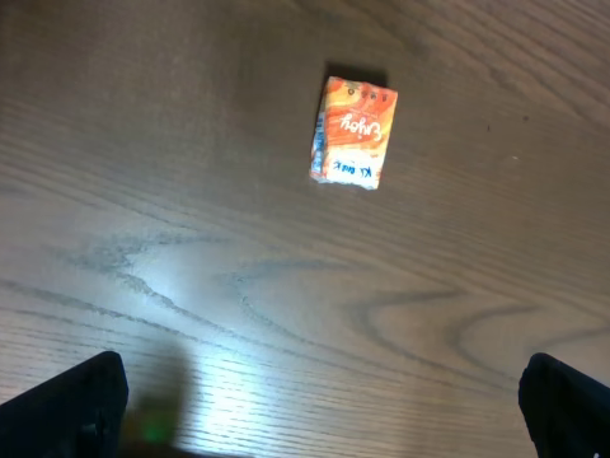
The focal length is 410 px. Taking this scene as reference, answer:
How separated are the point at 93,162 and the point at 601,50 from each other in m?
0.439

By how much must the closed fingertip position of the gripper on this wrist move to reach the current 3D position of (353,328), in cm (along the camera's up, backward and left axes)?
(-5.3, -26.4, -4.0)

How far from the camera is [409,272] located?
360 millimetres

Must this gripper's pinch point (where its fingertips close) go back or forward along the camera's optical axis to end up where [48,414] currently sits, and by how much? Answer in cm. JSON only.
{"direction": "back", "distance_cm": 2.4}

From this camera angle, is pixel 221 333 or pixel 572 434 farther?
pixel 221 333

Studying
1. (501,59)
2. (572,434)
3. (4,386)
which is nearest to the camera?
(572,434)

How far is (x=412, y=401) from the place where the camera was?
382mm

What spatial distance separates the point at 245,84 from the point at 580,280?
36.4 centimetres

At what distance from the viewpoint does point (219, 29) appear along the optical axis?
0.992ft

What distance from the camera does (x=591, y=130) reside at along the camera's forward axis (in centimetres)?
37.0

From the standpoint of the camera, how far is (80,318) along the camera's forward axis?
318 millimetres

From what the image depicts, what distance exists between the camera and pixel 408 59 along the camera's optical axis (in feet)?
1.082

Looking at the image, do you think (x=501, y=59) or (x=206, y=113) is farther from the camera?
(x=501, y=59)

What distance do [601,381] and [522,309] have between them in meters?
0.138

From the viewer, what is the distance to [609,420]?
65 mm

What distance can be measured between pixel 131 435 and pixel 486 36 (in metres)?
0.442

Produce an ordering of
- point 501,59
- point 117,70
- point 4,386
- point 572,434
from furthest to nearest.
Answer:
point 501,59
point 4,386
point 117,70
point 572,434

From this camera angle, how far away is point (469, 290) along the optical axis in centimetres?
37.4

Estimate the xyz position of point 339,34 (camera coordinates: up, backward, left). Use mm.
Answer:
(150, -318, -27)

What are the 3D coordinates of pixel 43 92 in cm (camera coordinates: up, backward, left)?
(9.4, -29.0, 17.9)

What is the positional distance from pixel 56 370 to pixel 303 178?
24.0 centimetres

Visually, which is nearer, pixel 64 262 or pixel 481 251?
pixel 64 262

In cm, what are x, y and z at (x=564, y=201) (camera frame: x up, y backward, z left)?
(2.6, -37.7, -24.5)

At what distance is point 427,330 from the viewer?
373 mm

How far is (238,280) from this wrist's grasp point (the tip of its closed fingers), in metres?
0.246

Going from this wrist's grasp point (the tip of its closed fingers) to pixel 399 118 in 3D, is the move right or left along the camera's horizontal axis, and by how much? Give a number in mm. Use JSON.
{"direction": "right", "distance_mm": 75}

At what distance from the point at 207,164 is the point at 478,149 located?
0.229 metres
